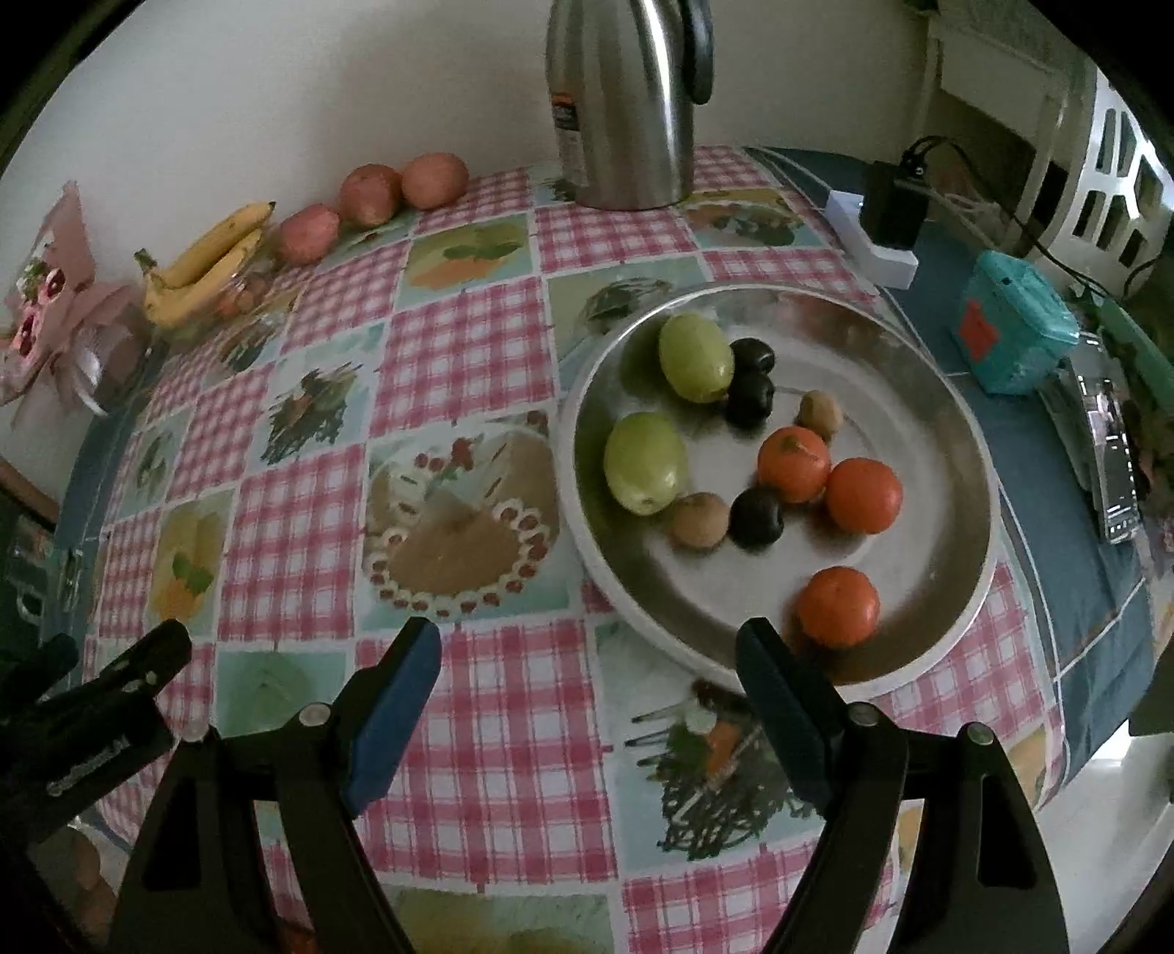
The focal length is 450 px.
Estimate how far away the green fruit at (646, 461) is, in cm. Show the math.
Actual span ≈ 3.9 cm
Endpoints: (606, 481), (683, 443)
Apparent span = √((683 - 606)² + (481 - 443)²) = 86 px
Depth = focal length × actual span / apparent span = 450 × 3.9 / 86 = 20.4 cm
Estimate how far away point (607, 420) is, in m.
0.23
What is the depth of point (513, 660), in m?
0.20
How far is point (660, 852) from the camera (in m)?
0.14
